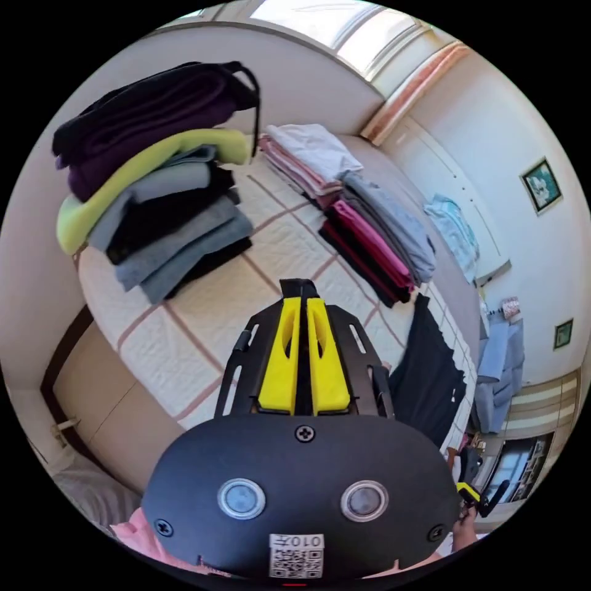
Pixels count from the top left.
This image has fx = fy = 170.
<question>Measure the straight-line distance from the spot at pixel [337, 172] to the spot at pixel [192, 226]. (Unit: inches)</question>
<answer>Approximately 15.7 in.</answer>
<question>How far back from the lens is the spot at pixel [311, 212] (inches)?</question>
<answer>Approximately 18.1 in.</answer>
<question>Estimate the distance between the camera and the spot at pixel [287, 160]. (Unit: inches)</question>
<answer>Approximately 15.9 in.</answer>
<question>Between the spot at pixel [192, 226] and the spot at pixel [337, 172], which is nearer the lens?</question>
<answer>The spot at pixel [192, 226].</answer>
